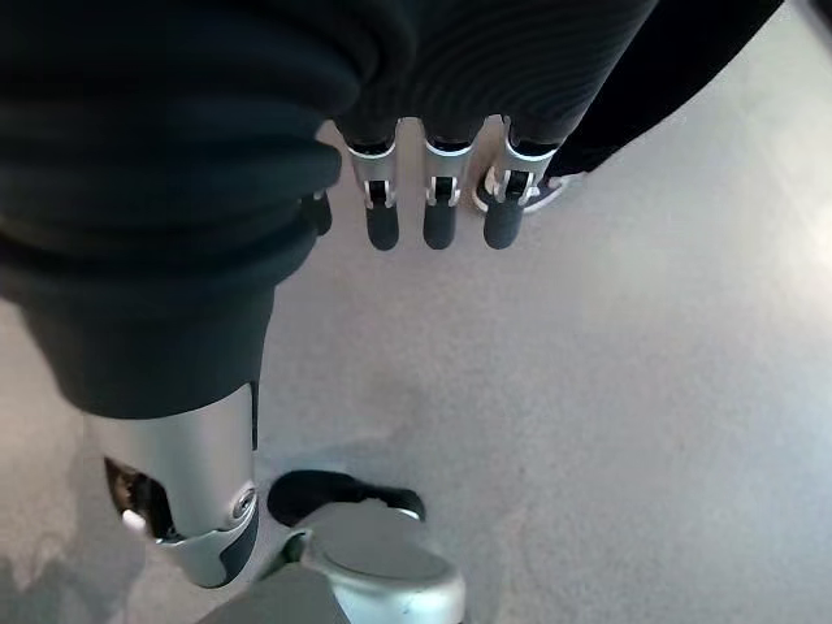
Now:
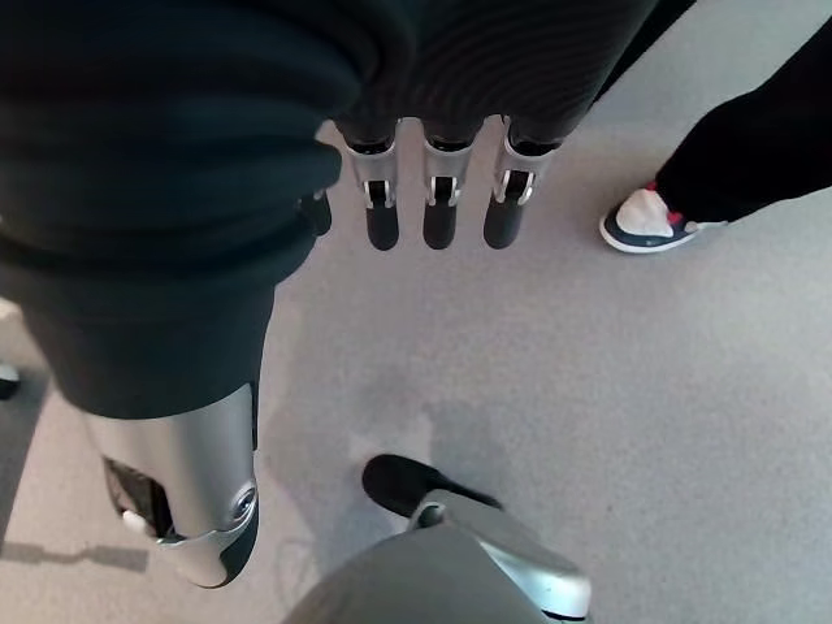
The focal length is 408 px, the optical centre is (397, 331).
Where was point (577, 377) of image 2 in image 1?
[474, 348]
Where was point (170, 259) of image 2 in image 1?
on the gripper
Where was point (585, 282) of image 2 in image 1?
[468, 252]
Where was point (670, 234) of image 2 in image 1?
[536, 192]
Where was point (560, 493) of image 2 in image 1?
[475, 466]
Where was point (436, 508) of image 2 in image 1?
[302, 536]
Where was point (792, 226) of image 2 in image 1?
[649, 167]
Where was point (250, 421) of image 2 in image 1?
on the gripper
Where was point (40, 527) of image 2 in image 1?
out of view
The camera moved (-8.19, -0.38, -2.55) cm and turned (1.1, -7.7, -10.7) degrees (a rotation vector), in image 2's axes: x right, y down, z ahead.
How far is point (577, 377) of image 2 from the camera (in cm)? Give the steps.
Same point in image 1: (474, 348)
Lens distortion: small
With the camera's turn undone = (474, 348) rotated by (-1.1, 7.7, 10.7) degrees = (527, 376)
Parallax in x = 527 − 577 = -50 px
Pixels from centre = 527 − 397 = 130 px
Depth = (focal length × move right − pixels from centre × move ahead) ÷ parallax = (408 × (-8.19) − 130 × (-2.55)) ÷ (-50) = (-3341.52 − (-331.5)) ÷ (-50) = -3010.02 ÷ (-50) = 60.2 cm
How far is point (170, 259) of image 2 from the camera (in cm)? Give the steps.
Same point in image 1: it moves with the camera, so can't triangulate
Depth by eye ≈ 6.3 cm
